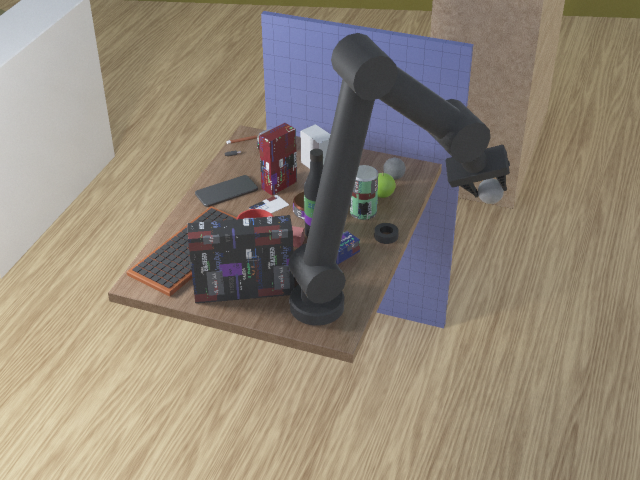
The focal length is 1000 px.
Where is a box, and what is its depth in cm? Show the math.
Location: (241, 258)
Edge pixels: (191, 263), (290, 255)
Span in pixels = sqrt((290 - 191)^2 + (263 - 255)^2) = 99 px
Actual span: about 21.4 cm
Depth = focal length * actual span / span in pixels = 1000 * 21.4 / 99 = 216.2 cm
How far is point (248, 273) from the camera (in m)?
2.162
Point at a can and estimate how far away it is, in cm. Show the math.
Location: (365, 193)
Edge pixels: (362, 219), (365, 165)
Span in pixels = sqrt((365 - 362)^2 + (219 - 165)^2) = 54 px
Actual span: about 13.2 cm
Depth = focal length * actual span / span in pixels = 1000 * 13.2 / 54 = 244.4 cm
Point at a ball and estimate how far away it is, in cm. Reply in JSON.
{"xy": [394, 168], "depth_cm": 252.1}
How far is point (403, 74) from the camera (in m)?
1.871
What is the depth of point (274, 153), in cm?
244.1
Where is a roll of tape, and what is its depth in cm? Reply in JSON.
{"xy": [386, 237], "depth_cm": 234.5}
